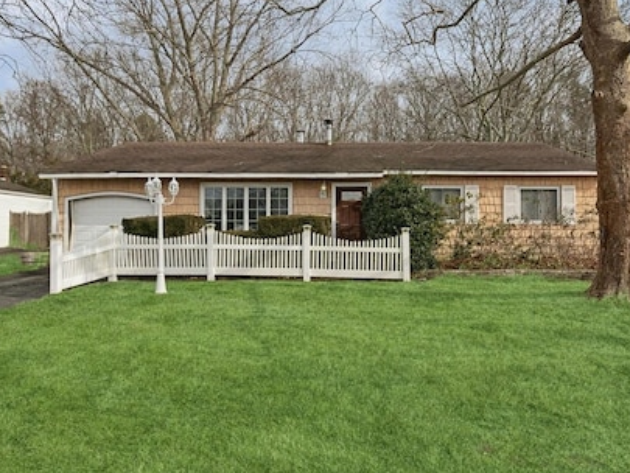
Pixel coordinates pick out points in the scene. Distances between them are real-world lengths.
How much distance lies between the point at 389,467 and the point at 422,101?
33.2 m

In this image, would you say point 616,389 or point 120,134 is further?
point 120,134

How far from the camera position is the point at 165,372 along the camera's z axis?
19.6 feet

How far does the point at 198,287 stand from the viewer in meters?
12.1

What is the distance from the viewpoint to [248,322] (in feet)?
27.2

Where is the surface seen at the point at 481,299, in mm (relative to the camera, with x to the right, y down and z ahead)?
(2735, 1030, 10161)

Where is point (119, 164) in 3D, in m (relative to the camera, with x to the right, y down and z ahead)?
(-5.34, -1.98, 17.08)

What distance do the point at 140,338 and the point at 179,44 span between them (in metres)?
23.7

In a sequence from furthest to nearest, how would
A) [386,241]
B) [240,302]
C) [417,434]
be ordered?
[386,241] > [240,302] > [417,434]

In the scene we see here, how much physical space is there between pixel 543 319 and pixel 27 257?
15249mm

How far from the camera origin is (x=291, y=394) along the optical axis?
5377 mm

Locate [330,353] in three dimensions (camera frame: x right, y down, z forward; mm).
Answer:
(168, 1236, 6616)

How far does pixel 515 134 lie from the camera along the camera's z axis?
3227 cm

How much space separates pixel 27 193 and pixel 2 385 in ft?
94.8

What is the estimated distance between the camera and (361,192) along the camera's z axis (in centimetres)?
1680

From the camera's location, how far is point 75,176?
16.5m

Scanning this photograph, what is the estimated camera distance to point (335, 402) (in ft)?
17.0

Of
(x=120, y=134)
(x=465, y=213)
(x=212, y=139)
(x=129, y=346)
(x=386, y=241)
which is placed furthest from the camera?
(x=120, y=134)

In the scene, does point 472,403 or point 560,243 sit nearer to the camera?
point 472,403

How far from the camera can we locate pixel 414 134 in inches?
1450

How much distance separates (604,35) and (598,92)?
0.93 metres

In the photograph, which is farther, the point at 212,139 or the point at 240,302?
the point at 212,139

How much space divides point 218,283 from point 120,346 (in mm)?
5629
